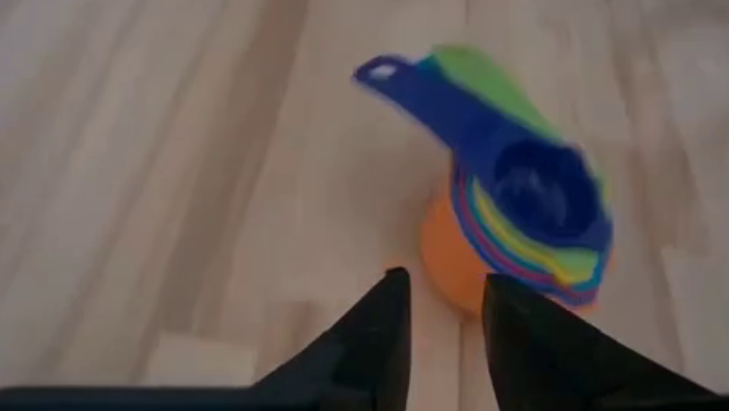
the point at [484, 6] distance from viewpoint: 39.3 cm
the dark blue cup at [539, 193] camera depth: 22.0 cm
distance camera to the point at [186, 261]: 23.3 cm
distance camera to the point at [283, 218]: 25.5 cm
